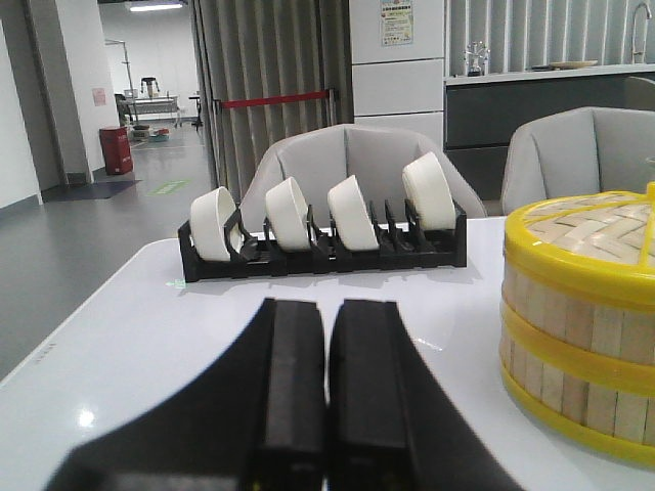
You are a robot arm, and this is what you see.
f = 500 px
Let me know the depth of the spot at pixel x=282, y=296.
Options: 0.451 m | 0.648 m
0.648 m
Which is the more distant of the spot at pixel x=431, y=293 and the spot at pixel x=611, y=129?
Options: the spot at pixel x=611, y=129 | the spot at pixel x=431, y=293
the spot at pixel x=611, y=129
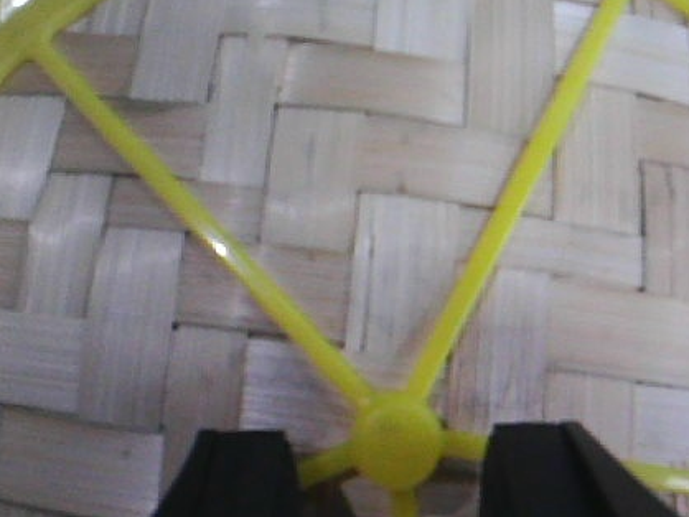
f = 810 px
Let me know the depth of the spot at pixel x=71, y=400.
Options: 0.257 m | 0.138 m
0.138 m
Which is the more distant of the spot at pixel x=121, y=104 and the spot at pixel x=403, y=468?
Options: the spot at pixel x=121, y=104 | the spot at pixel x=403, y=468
the spot at pixel x=121, y=104
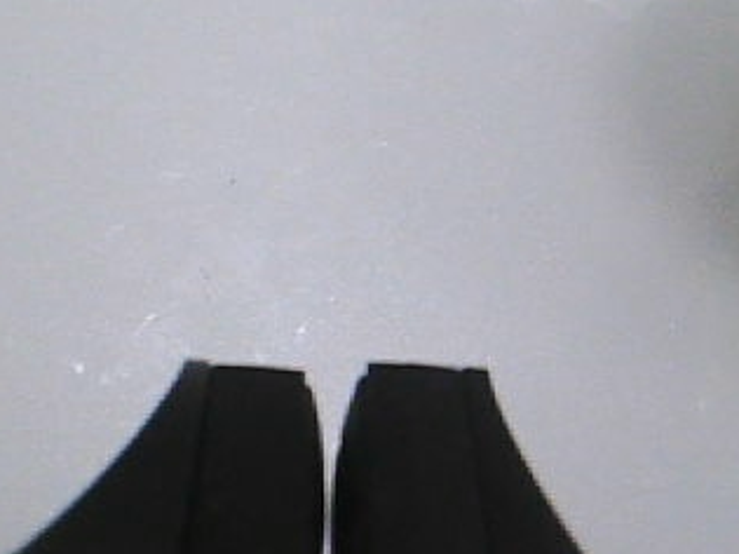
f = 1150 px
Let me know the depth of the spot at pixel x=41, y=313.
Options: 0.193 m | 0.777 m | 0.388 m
0.388 m
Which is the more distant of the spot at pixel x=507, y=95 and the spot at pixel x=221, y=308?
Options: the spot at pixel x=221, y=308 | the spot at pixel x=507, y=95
the spot at pixel x=507, y=95
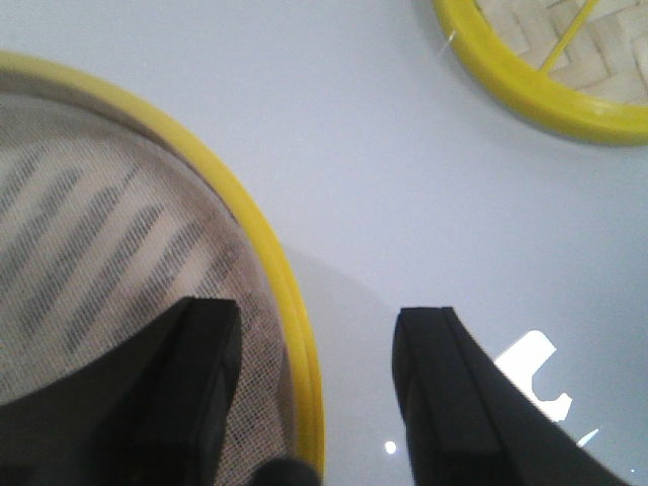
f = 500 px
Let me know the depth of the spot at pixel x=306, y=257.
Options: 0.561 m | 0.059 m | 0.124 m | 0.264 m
0.264 m
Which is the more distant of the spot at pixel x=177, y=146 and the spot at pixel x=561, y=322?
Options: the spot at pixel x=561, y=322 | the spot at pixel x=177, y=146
the spot at pixel x=561, y=322
